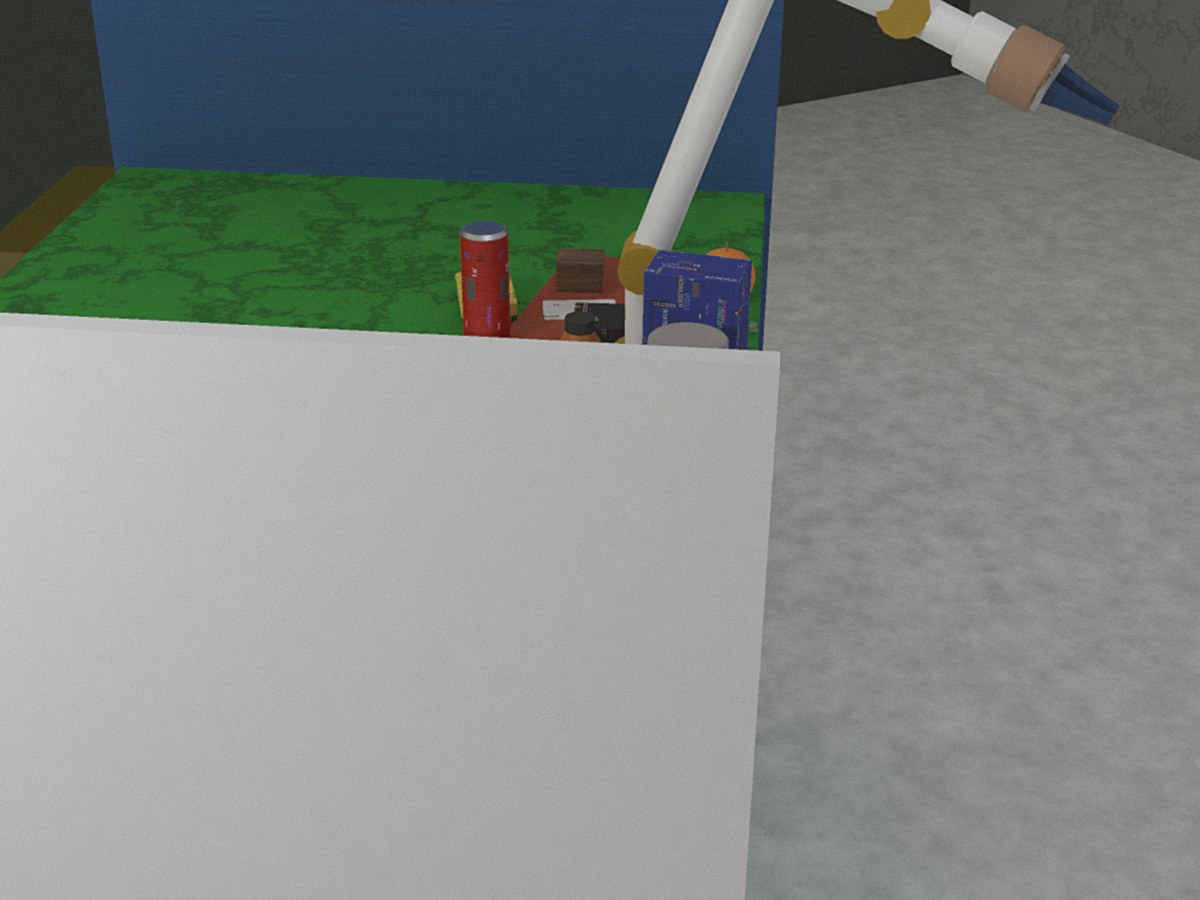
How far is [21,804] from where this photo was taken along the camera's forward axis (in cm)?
128.6

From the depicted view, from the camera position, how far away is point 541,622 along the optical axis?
3.771 feet

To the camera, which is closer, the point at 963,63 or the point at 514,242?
the point at 963,63

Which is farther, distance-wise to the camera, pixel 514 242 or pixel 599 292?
pixel 514 242

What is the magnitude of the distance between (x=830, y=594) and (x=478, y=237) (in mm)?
1452

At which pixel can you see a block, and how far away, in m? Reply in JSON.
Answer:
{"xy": [580, 270], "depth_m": 1.951}

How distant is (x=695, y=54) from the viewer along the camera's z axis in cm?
219.3

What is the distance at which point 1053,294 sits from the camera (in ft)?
13.896

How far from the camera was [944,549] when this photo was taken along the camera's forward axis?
314.7cm

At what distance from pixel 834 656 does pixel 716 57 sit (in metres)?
1.491

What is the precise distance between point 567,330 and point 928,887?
1.172 metres

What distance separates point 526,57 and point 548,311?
1.583 ft

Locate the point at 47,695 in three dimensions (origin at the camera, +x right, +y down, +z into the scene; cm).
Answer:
(-41.6, 18.5, 122.9)

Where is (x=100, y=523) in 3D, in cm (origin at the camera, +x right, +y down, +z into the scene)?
(-35.2, 5.2, 114.8)

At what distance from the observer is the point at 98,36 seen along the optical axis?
226.7 cm

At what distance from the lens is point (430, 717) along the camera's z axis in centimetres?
120.1

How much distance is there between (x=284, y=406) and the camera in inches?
42.79

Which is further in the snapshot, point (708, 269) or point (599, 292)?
point (599, 292)
